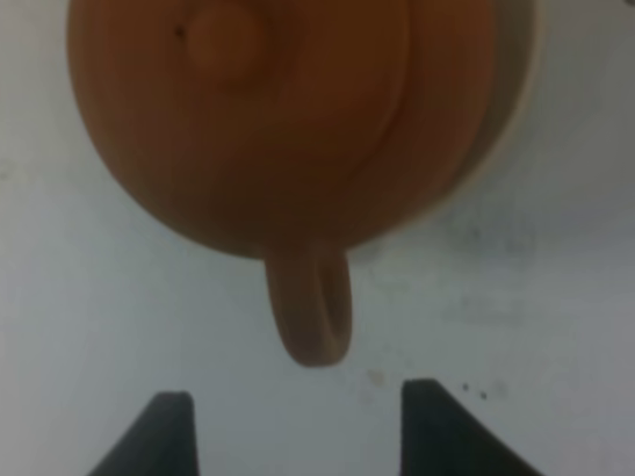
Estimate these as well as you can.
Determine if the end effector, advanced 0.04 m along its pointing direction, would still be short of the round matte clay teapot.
No.
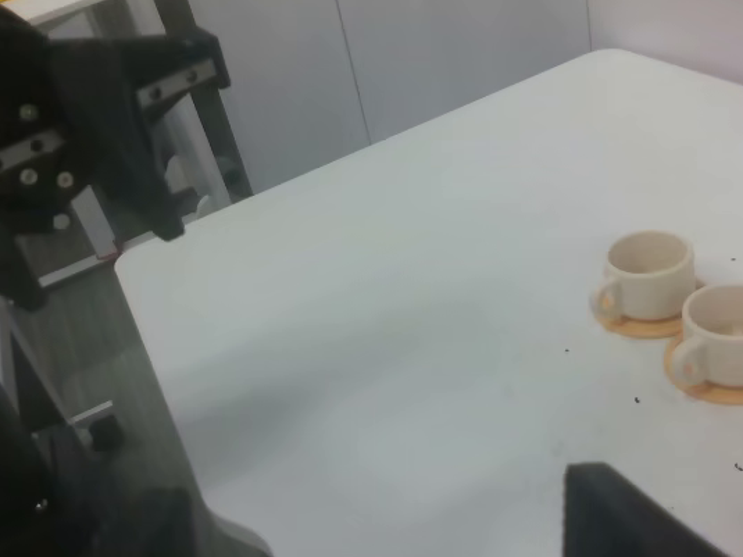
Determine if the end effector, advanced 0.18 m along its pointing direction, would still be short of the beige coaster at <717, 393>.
Yes.
